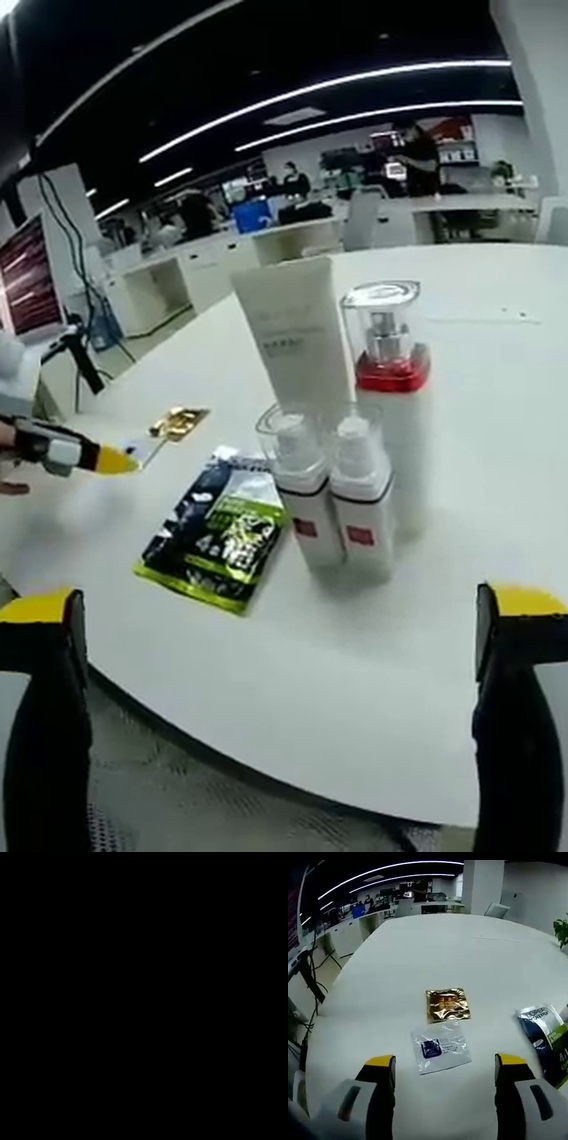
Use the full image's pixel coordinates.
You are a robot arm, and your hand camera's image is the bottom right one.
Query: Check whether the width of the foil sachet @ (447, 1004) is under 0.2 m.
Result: Yes
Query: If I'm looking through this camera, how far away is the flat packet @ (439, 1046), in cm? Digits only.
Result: 14.9
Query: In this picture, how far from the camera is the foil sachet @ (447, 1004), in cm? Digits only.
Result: 19.5
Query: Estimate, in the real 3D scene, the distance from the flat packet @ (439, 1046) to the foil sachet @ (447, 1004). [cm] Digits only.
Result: 7.1
